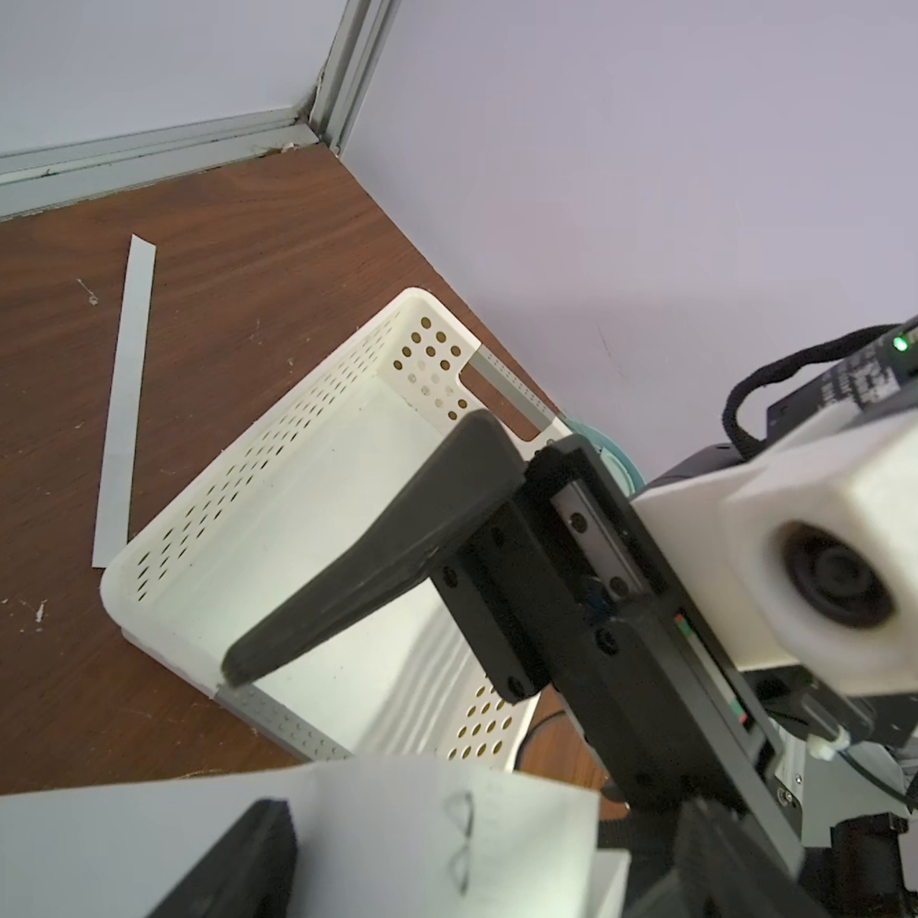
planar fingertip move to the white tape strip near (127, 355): 23 centimetres to the left, 1 centimetre up
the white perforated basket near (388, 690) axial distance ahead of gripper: 20 centimetres
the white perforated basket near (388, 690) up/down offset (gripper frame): 18 centimetres down
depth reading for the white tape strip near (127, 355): 34 centimetres
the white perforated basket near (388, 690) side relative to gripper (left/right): Left
